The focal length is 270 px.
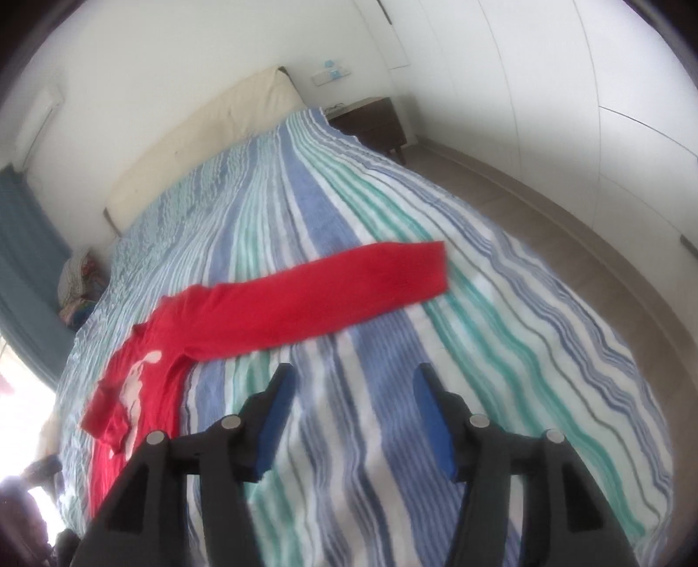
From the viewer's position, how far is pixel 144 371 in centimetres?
34.7

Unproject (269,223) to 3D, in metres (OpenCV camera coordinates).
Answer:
(-0.141, -0.107, 0.456)

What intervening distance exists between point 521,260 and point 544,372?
111 mm

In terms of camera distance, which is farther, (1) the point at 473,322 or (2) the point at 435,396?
(1) the point at 473,322

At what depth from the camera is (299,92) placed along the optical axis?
55.33 inches

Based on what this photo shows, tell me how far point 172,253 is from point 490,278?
38.34 inches

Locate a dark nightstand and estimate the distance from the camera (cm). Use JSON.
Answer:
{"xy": [371, 117], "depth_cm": 127.5}

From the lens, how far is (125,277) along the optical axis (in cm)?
107.0

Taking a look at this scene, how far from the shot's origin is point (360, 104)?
4.301 ft

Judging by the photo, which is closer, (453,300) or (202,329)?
(453,300)

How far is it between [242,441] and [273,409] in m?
0.020

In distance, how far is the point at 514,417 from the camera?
0.406 ft

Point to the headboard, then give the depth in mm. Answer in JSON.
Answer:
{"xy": [209, 126], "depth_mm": 1255}

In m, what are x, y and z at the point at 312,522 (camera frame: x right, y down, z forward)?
(-0.025, 0.158, 0.125)

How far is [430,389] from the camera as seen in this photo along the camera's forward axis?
9.1cm

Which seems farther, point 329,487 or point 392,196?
point 392,196

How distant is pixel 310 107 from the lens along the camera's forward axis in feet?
4.859

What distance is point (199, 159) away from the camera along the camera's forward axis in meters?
1.326

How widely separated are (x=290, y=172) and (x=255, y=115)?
1.015 metres
